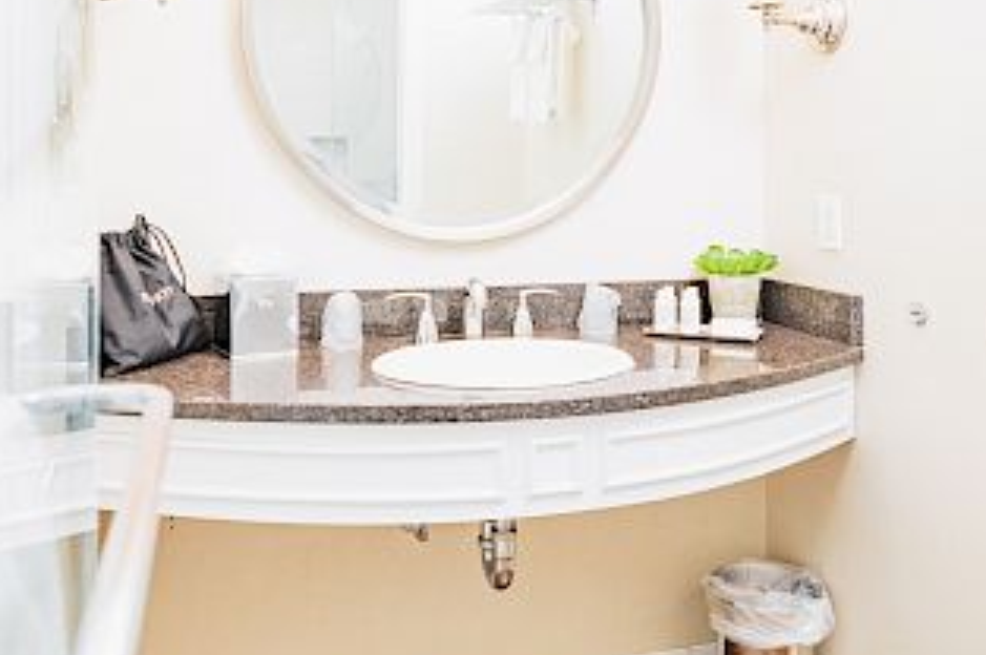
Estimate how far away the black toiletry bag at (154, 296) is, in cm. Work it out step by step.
Edge pixels: (141, 215), (141, 371)
True span ≈ 27.1 cm
Span in the image = 371 − 215 = 156 px
Focal length ≈ 1050 px
Distance from the camera = focal length × true span / span in the image = 1050 × 27.1 / 156 = 182.4 cm
